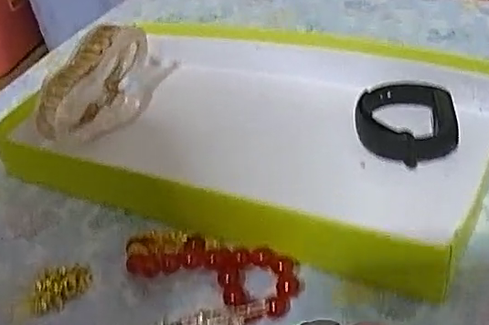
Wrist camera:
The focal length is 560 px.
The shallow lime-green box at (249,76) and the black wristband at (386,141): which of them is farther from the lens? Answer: shallow lime-green box
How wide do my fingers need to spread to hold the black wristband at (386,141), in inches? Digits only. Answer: 2
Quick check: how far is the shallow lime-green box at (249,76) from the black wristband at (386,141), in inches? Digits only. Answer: 5
